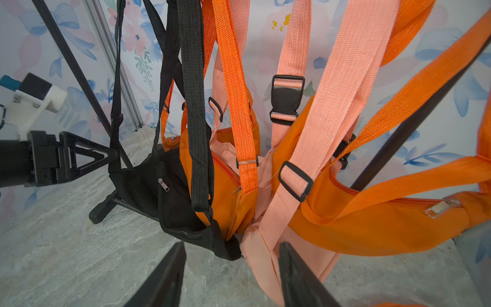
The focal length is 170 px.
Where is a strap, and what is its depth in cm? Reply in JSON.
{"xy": [225, 35], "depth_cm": 18.7}
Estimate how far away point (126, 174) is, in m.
0.36
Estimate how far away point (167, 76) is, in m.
0.28
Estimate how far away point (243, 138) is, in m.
0.22
